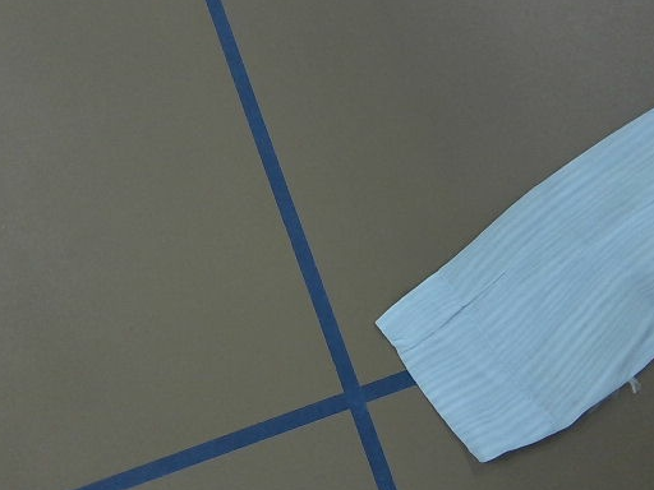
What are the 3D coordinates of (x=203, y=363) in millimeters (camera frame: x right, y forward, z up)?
(-75, 358, -72)

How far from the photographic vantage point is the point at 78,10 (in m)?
0.412

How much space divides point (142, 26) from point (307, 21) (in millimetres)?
113

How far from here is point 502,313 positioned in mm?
352

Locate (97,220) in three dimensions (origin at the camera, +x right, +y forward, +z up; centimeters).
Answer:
(-14.8, 38.0, 1.6)

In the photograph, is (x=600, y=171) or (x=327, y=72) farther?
(x=327, y=72)

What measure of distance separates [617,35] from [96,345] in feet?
1.258

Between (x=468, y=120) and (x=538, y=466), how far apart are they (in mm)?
211

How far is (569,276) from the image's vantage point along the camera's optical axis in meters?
0.354

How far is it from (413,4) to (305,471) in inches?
11.99

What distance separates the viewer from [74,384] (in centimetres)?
36.0

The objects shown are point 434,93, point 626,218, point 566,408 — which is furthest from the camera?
point 434,93

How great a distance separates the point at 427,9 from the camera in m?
0.397

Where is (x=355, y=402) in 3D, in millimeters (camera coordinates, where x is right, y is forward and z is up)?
(17, 349, -93)

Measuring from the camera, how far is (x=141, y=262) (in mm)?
373

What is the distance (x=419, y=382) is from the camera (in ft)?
1.142

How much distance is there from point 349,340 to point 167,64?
22.0 centimetres

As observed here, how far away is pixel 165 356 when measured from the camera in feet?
1.181

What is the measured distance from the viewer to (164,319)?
365 millimetres

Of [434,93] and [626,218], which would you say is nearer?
[626,218]

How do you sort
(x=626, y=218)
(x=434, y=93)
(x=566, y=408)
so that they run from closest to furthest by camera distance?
(x=566, y=408) → (x=626, y=218) → (x=434, y=93)

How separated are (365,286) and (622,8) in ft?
0.809

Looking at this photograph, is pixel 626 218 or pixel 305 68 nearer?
pixel 626 218
